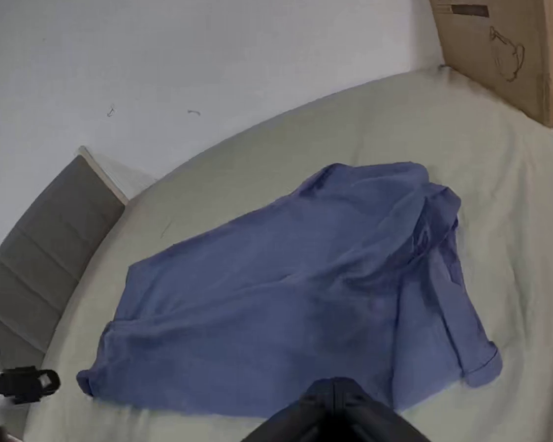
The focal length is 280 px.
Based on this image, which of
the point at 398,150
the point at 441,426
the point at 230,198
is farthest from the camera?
the point at 230,198

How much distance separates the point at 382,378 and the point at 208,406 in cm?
20.2

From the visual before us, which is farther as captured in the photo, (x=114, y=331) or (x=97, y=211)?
(x=97, y=211)

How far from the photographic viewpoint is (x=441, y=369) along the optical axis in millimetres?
180

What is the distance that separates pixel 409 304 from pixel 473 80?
2.348ft

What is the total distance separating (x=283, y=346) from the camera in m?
0.280

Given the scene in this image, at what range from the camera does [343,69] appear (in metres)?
0.884

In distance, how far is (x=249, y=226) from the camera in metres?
0.476

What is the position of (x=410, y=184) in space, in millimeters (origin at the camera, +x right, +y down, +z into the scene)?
(169, -52, 329)

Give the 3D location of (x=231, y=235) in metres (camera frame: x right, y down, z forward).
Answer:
(-0.080, 0.023, 0.490)

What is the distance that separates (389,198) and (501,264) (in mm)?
165

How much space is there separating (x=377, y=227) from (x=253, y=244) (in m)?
0.198

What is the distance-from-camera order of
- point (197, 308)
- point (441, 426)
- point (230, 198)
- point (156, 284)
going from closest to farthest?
point (441, 426)
point (197, 308)
point (156, 284)
point (230, 198)

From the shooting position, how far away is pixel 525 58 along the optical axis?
0.327m

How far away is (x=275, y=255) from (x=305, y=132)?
1.449 ft

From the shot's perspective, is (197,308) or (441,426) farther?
(197,308)

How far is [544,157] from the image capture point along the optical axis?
28.2 cm

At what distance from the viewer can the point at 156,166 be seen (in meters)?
1.220

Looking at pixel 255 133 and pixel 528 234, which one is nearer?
pixel 528 234

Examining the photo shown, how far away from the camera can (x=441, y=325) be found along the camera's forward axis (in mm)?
207

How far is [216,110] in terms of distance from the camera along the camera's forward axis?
3.398ft

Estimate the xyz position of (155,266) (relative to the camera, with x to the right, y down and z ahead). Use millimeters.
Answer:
(-265, 88, 575)

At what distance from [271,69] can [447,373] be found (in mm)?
1013
